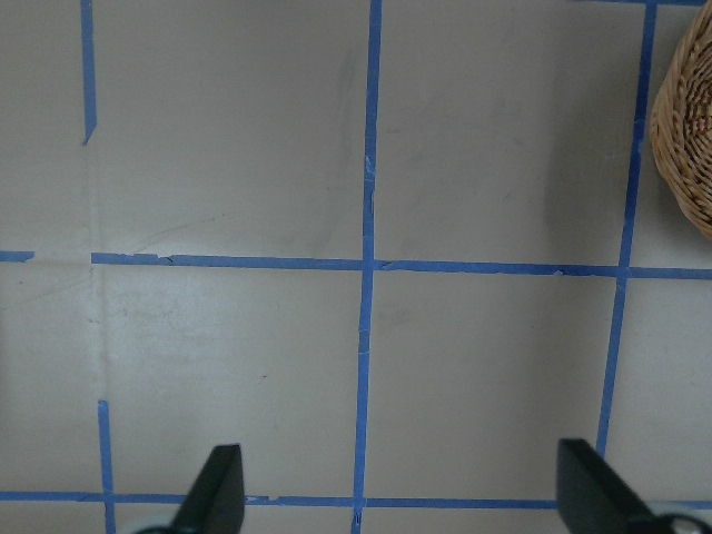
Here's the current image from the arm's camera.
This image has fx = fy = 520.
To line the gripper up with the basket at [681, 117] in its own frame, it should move 225mm right and 146mm up.
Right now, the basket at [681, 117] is 359mm from the gripper tips.
